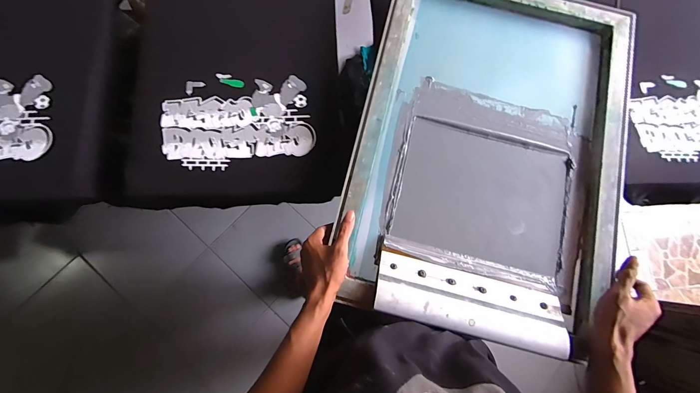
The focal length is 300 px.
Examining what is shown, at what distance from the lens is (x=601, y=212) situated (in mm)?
533

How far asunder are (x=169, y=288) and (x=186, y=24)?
1465 millimetres

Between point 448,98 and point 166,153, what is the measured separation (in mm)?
552

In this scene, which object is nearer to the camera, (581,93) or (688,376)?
(581,93)

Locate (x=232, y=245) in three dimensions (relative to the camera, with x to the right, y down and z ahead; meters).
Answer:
(-0.596, 0.249, 1.532)

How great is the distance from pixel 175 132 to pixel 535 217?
0.700 meters

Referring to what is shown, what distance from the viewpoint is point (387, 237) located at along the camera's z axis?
522 mm

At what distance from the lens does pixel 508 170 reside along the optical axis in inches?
22.07

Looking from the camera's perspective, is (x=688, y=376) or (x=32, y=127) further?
(x=688, y=376)

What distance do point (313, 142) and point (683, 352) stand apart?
184.8 cm

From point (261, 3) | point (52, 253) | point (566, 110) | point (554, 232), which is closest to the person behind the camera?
point (554, 232)

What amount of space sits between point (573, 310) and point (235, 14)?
0.928 metres

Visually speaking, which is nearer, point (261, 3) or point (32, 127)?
point (32, 127)

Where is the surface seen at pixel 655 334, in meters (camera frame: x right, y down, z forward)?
(1.408, 0.637, 1.392)

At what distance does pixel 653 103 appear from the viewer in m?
0.677

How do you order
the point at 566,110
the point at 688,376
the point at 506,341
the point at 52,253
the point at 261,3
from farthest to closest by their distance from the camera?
1. the point at 52,253
2. the point at 688,376
3. the point at 261,3
4. the point at 566,110
5. the point at 506,341

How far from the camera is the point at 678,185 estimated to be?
0.692 m

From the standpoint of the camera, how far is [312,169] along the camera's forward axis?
61.0 cm

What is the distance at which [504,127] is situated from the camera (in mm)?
577

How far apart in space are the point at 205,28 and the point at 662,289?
2413 millimetres

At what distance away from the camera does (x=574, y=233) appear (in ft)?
1.775

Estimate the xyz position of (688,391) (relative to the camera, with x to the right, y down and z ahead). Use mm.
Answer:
(1465, 843, 1305)

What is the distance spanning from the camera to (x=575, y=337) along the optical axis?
502 millimetres
